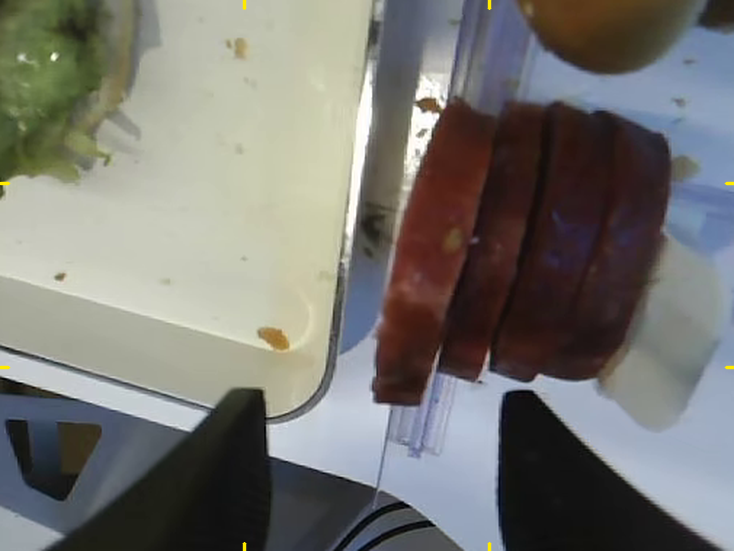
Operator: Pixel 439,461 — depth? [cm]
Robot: Roughly 24.1 centimetres.
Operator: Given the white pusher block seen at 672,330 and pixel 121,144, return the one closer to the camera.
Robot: The white pusher block seen at 672,330.
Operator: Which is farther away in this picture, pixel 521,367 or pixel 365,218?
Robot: Pixel 365,218.
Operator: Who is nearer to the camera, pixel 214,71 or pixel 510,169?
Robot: Pixel 510,169.
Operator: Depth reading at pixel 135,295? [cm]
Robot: Roughly 24.1 centimetres.
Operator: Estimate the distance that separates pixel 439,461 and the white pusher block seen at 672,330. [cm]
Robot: Roughly 12.2 centimetres.
